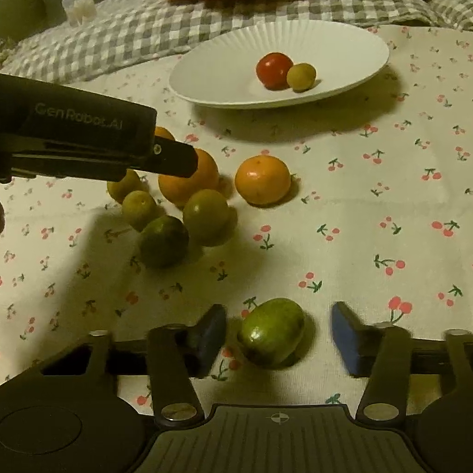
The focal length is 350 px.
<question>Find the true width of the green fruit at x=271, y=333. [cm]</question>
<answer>Somewhere near 3 cm.</answer>
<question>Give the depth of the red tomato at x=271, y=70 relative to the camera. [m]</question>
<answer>Estimated at 0.31 m.</answer>
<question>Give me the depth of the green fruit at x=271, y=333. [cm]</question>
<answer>Close to 14 cm.</answer>
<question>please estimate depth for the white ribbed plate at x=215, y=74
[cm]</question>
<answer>About 33 cm from the camera.</answer>
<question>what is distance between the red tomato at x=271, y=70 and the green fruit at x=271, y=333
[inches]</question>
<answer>About 10 in, straight-line.</answer>
